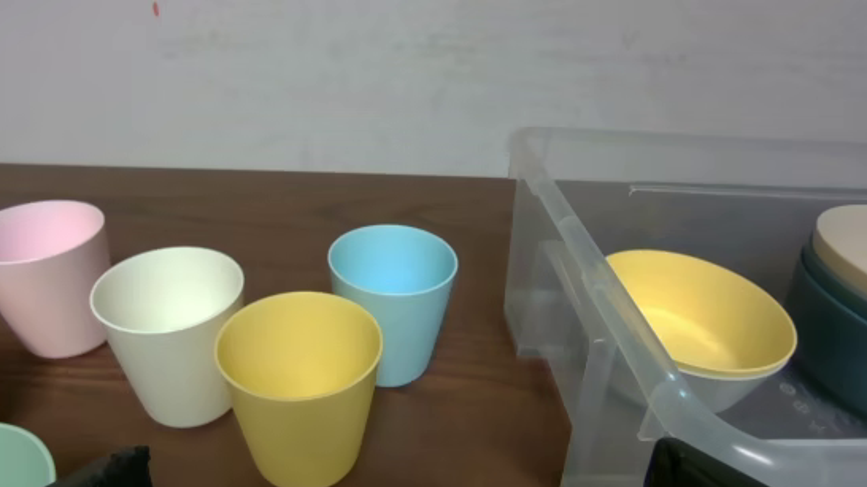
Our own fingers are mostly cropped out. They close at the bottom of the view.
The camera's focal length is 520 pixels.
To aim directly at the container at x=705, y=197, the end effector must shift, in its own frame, down.
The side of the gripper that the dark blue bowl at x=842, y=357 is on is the right.
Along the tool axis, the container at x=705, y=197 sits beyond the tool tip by 28.6 cm.
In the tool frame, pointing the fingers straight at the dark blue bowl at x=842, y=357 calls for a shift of 27.3 cm to the right and 10.1 cm down.
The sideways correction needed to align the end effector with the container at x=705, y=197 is 22.5 cm to the right.
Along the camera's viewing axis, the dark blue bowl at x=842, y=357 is 30.7 cm out.
